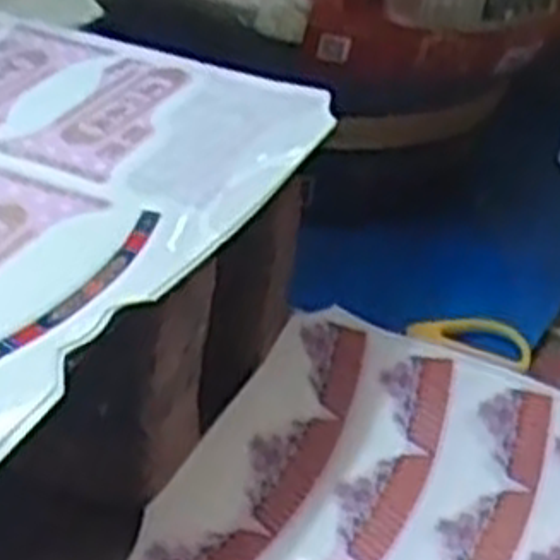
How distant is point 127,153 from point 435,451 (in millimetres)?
201

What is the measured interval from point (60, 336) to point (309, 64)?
26.9cm

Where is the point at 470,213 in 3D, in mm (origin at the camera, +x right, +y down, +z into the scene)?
(112, -39, 731)

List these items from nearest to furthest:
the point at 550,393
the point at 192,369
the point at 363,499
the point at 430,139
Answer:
the point at 192,369 → the point at 363,499 → the point at 550,393 → the point at 430,139

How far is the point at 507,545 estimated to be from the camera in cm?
53.3

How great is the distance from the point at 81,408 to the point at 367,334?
0.19m

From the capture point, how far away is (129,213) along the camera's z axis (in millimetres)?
468

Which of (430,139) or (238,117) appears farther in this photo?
(430,139)

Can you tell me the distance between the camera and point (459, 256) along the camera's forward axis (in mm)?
749

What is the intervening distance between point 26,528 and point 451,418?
0.21 meters

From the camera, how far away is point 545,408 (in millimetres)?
606

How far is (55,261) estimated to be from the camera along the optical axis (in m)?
0.44

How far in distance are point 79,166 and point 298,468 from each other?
17.0 cm

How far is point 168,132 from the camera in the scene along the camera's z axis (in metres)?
0.52

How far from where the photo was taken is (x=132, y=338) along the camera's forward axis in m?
0.46

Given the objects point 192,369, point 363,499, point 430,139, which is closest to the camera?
point 192,369

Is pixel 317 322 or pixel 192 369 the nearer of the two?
pixel 192 369

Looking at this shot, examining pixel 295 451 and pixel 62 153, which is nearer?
pixel 62 153

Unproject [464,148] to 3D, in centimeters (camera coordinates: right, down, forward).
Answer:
(10.3, -7.3, 69.6)

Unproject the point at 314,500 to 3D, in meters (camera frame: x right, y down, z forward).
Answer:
(0.015, 0.098, 0.543)

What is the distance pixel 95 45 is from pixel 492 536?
0.29m

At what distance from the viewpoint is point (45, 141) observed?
51.0 cm

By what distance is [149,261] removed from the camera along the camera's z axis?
440 millimetres
